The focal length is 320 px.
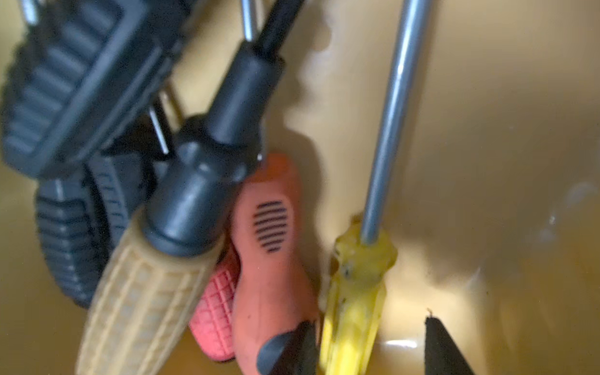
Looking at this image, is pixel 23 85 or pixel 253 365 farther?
pixel 253 365

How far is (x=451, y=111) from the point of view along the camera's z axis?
0.273 ft

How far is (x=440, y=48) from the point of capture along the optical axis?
0.07 meters

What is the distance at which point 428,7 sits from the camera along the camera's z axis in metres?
0.07

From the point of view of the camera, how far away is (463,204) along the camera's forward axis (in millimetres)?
100

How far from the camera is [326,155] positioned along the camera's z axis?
103 millimetres

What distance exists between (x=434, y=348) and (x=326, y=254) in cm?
4.8

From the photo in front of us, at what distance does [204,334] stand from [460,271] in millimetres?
91

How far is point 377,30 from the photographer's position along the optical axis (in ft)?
0.25

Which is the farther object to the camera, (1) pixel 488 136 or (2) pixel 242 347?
(2) pixel 242 347

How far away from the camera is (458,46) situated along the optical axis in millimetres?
73

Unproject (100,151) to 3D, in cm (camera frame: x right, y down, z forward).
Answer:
(-4.8, -0.9, 9.2)

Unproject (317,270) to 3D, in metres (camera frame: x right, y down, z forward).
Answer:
(0.008, 0.029, 0.125)

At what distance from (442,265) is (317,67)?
7.8 centimetres

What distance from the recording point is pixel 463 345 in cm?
12.0

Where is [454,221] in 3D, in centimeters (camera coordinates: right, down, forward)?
(5.3, 1.1, 10.4)

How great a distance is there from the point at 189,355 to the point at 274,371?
2.54 inches

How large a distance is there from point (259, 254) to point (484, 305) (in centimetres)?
8.4

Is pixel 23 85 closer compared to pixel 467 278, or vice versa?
pixel 23 85

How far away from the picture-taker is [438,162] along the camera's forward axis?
94 mm

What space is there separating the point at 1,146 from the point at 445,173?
0.362 ft
